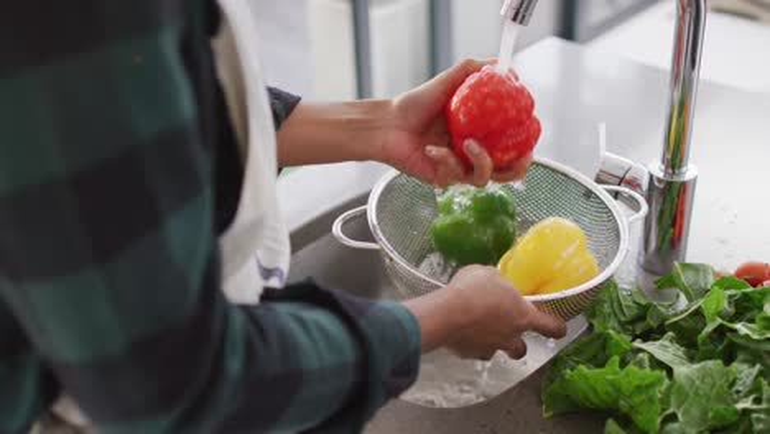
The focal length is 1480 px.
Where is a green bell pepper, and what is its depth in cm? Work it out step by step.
Position in the image: (474, 224)
Opposite edges: (433, 244), (514, 206)
Size in the image = √((514 − 433)² + (244 − 206)²) = 89 px
Real size ≈ 8.4 cm
Distance from the camera = focal length × real size / size in the image = 1480 × 8.4 / 89 = 139.7 cm
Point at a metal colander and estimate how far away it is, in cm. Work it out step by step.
Position in the image: (533, 206)
Opposite edges: (336, 232), (645, 212)
Size in the image = √((645 − 336)² + (232 − 212)²) = 310 px
Real size ≈ 30.2 cm
Distance from the camera = focal length × real size / size in the image = 1480 × 30.2 / 310 = 144.2 cm
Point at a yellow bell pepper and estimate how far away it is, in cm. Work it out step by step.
Position in the image: (550, 258)
Opposite edges: (500, 272), (588, 249)
Size in the image = √((588 − 500)² + (272 − 249)²) = 91 px
Real size ≈ 8.2 cm
Distance from the camera = focal length × real size / size in the image = 1480 × 8.2 / 91 = 133.4 cm
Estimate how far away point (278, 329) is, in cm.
99.0
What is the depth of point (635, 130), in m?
1.647
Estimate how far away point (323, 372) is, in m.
0.993
